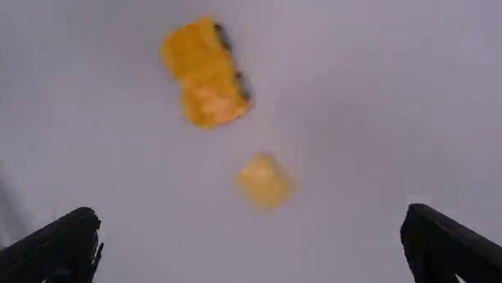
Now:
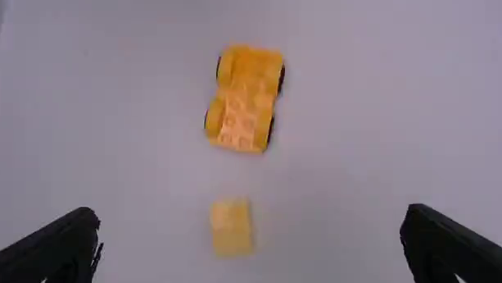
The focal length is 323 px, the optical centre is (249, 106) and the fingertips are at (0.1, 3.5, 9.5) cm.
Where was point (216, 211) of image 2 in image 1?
[243, 176]
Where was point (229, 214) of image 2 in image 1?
[258, 173]
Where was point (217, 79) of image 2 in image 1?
[173, 74]
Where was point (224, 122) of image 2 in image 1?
[201, 105]
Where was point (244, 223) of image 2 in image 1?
[275, 174]
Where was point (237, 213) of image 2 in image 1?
[265, 168]
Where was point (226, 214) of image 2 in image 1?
[255, 174]
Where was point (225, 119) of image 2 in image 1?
[200, 102]
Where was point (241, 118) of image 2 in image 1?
[211, 93]
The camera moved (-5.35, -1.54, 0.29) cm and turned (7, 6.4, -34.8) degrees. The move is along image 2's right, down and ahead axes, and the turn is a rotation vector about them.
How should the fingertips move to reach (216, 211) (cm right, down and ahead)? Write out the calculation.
Same point in image 1: (243, 176)
Lens distortion: small
With the camera's turn undone = (243, 176) rotated by (-7, -6.4, 34.8) degrees = (155, 190)
Disparity in x = 155 - 216 = -61 px
Pixels from centre = 155 - 249 = -94 px
Depth = (focal length × move right - pixels from centre × move ahead) / disparity = (323 × (-5.35) - (-94) × 0.29) / (-61) = (-1728.05 - (-27.26)) / (-61) = -1700.79 / (-61) = 27.9 cm
Right of the camera = (x - centre x) × depth / focal length = (216 - 249) × 27.9 / 323 = -2.9 cm
Down from the camera = (y - centre y) × depth / focal length = (211 - 106) × 27.9 / 323 = 9.1 cm
Offset = (right, down, depth) - fingertips = (-2.9, 9.1, 27.9) - (0.1, 3.5, 9.5) = (-3.0, 5.6, 18.4) cm
If I closed now, would that point be between the fingertips? no
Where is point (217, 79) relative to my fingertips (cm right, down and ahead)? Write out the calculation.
Same point in image 1: (173, 74)
Lens distortion: small
With the camera's turn undone = (173, 74) rotated by (-7, -6.4, 34.8) degrees = (158, 62)
Disparity in x = 158 - 217 = -59 px
Pixels from centre = 158 - 249 = -91 px
Depth = (focal length × move right - pixels from centre × move ahead) / disparity = (323 × (-5.35) - (-91) × 0.29) / (-59) = (-1728.05 - (-26.39)) / (-59) = -1701.66 / (-59) = 28.8 cm
Right of the camera = (x - centre x) × depth / focal length = (217 - 249) × 28.8 / 323 = -2.9 cm
Down from the camera = (y - centre y) × depth / focal length = (79 - 106) × 28.8 / 323 = -2.4 cm
Offset = (right, down, depth) - fingertips = (-2.9, -2.4, 28.8) - (0.1, 3.5, 9.5) = (-3.0, -5.9, 19.3) cm
If I closed now, would that point be between the fingertips? no
